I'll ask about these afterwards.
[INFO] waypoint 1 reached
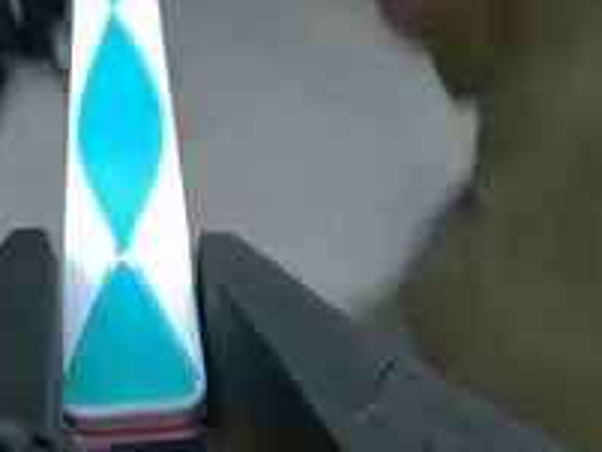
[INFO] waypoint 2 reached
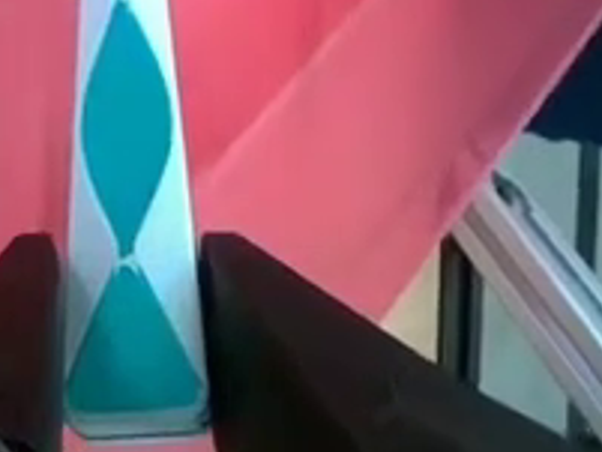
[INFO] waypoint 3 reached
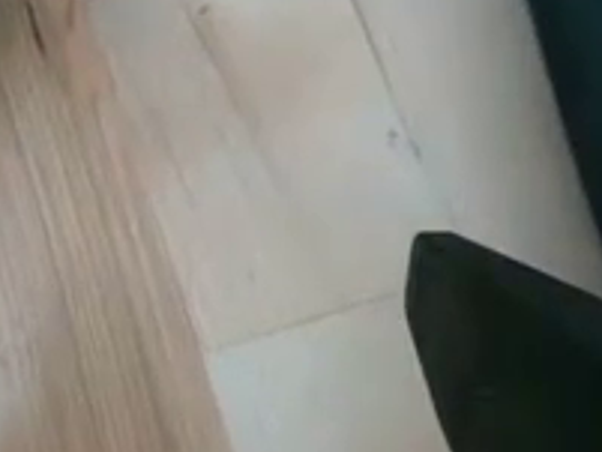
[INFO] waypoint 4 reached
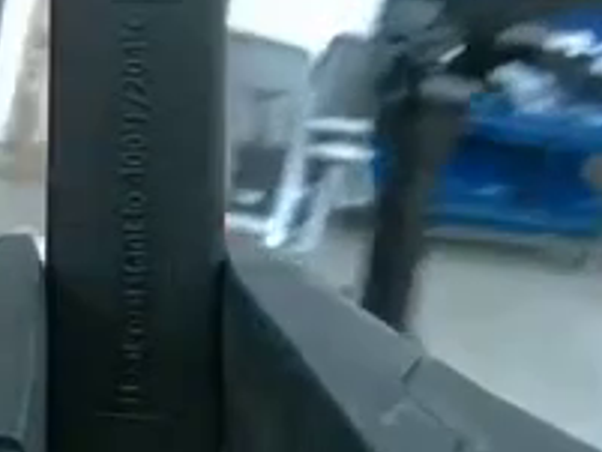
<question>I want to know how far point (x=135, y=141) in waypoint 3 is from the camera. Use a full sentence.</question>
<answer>From the lens, point (x=135, y=141) in waypoint 3 is about 165 millimeters away.</answer>
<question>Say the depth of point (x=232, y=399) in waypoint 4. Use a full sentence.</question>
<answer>In camera coordinates, point (x=232, y=399) in waypoint 4 has a depth of 94 millimeters.</answer>
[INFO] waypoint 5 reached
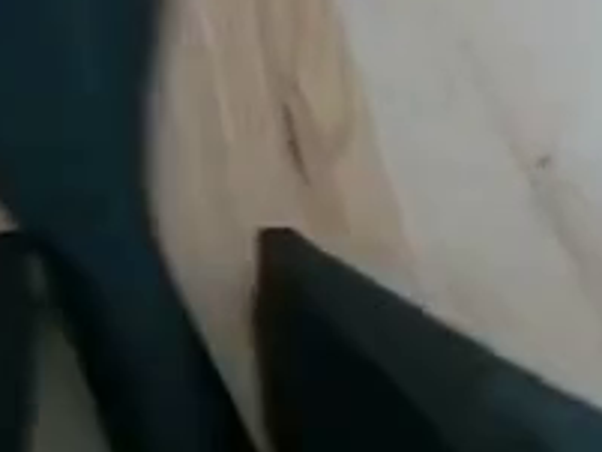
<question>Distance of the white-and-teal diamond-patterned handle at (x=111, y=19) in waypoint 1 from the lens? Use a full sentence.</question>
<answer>The depth of the white-and-teal diamond-patterned handle at (x=111, y=19) in waypoint 1 is 124 millimeters.</answer>
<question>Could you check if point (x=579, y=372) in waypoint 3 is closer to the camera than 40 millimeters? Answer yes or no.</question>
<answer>no</answer>
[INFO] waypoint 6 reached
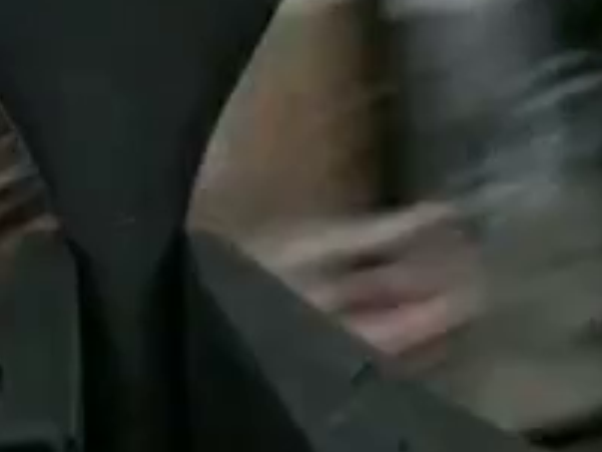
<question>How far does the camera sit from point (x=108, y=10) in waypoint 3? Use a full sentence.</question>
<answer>The depth of point (x=108, y=10) in waypoint 3 is 168 millimeters.</answer>
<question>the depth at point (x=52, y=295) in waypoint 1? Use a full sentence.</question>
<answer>The distance between the lens and point (x=52, y=295) in waypoint 1 is 87 millimeters.</answer>
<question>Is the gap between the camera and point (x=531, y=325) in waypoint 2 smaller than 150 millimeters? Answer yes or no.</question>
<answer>no</answer>
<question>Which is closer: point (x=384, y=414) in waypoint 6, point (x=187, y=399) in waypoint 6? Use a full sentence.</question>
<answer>Depth-wise, of point (x=384, y=414) in waypoint 6 and point (x=187, y=399) in waypoint 6, the nearer is point (x=384, y=414) in waypoint 6.</answer>
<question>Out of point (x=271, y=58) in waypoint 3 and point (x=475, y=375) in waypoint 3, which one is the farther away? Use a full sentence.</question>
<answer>In terms of distance to the camera, between point (x=271, y=58) in waypoint 3 and point (x=475, y=375) in waypoint 3 the larger belongs to point (x=271, y=58) in waypoint 3.</answer>
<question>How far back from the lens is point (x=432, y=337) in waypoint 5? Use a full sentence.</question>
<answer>The range from the camera to point (x=432, y=337) in waypoint 5 is 85 millimeters.</answer>
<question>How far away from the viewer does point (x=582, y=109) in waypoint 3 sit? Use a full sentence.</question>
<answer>Point (x=582, y=109) in waypoint 3 appears at a camera distance of 163 millimeters.</answer>
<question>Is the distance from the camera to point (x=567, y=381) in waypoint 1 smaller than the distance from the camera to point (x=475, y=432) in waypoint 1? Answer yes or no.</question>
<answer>no</answer>
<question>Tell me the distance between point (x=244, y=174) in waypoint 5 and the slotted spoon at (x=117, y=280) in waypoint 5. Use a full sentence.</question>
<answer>The distance separating point (x=244, y=174) in waypoint 5 and the slotted spoon at (x=117, y=280) in waypoint 5 is roughly 19 millimeters.</answer>
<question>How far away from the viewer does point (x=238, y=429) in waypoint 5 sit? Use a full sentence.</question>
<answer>The estimated depth of point (x=238, y=429) in waypoint 5 from the camera is 96 millimeters.</answer>
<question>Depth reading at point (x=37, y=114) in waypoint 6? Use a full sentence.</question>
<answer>Point (x=37, y=114) in waypoint 6 appears at a camera distance of 99 millimeters.</answer>
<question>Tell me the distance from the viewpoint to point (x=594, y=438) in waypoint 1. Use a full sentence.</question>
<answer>The camera sees point (x=594, y=438) in waypoint 1 at a depth of 666 millimeters.</answer>
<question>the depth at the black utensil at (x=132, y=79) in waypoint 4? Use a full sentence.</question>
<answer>Relative to the camera, the black utensil at (x=132, y=79) in waypoint 4 sits at a depth of 93 millimeters.</answer>
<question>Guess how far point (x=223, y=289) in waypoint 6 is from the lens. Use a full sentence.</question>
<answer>The camera is separated from point (x=223, y=289) in waypoint 6 by 91 millimeters.</answer>
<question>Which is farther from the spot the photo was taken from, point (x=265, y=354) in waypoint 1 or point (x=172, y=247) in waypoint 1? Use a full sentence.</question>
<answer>Between point (x=265, y=354) in waypoint 1 and point (x=172, y=247) in waypoint 1, the more distant from the lens is point (x=172, y=247) in waypoint 1.</answer>
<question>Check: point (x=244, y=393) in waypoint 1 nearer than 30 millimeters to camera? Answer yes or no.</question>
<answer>no</answer>
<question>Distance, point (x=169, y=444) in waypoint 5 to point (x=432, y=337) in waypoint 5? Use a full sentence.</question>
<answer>The actual distance between point (x=169, y=444) in waypoint 5 and point (x=432, y=337) in waypoint 5 is close to 27 millimeters.</answer>
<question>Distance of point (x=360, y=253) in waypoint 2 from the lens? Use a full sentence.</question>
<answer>The z-distance from the camera to point (x=360, y=253) in waypoint 2 is 245 millimeters.</answer>
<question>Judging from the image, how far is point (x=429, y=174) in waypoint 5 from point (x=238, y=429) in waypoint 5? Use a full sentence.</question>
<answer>The actual distance between point (x=429, y=174) in waypoint 5 and point (x=238, y=429) in waypoint 5 is close to 35 millimeters.</answer>
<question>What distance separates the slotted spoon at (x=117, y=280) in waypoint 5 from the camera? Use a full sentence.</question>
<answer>The camera is separated from the slotted spoon at (x=117, y=280) in waypoint 5 by 97 millimeters.</answer>
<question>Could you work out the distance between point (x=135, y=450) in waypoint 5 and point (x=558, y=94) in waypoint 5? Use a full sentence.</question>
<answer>Between point (x=135, y=450) in waypoint 5 and point (x=558, y=94) in waypoint 5, the distance is 61 millimeters.</answer>
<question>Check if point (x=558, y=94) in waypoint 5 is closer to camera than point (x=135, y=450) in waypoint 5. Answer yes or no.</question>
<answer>no</answer>
